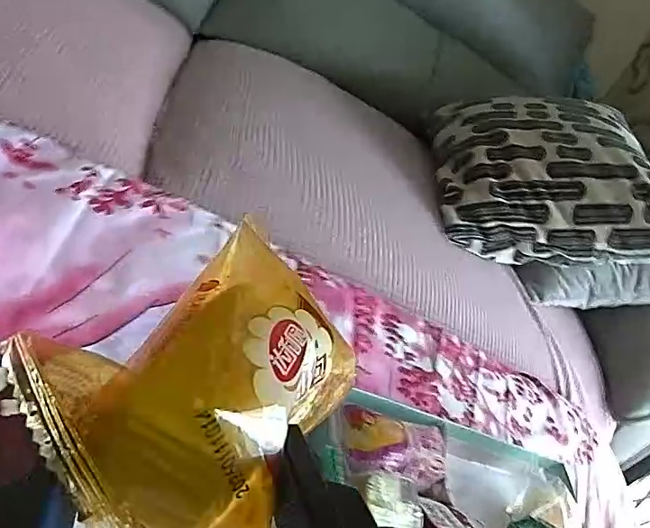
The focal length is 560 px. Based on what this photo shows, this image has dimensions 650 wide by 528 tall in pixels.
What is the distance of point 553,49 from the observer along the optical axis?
1.17m

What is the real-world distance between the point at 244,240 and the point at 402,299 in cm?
41.4

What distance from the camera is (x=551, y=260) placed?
736 mm

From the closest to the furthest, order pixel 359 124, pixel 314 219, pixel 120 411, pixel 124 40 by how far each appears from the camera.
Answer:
1. pixel 120 411
2. pixel 314 219
3. pixel 124 40
4. pixel 359 124

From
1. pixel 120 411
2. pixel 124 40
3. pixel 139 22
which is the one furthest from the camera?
pixel 139 22

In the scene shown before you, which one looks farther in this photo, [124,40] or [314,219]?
[124,40]

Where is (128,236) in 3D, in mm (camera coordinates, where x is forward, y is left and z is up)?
(367, 135, 20)

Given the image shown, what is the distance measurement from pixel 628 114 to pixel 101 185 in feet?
5.16

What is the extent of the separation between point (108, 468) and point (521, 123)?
814 mm

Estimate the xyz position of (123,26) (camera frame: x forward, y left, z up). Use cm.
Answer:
(68.8, 26.1, 33.9)

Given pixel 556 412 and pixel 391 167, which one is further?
pixel 391 167

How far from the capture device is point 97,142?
46.8 centimetres

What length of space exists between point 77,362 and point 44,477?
0.089 feet

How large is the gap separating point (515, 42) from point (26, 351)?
1.24m

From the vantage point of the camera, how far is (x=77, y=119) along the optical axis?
47.0cm

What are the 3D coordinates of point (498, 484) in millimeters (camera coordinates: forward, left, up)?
(435, -159, -180)

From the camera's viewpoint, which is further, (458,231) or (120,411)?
(458,231)

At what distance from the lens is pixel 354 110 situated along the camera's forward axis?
0.90 m

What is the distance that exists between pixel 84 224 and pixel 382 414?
24.0 centimetres

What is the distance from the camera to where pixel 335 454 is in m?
0.30

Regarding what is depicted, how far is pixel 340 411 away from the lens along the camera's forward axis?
0.34m

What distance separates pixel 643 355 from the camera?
2.623ft

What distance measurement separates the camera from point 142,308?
331 millimetres
